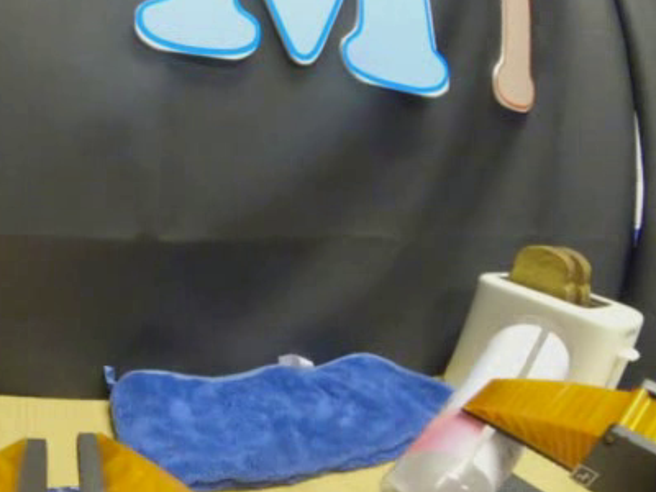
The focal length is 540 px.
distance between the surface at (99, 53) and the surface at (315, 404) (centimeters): 43
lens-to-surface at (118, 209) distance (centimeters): 43
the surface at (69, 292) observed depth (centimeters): 42
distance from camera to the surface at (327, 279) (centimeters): 59
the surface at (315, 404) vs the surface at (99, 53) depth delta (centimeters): 14
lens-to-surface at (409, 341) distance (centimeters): 71
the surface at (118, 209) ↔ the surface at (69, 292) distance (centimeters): 10
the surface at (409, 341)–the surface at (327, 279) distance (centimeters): 20
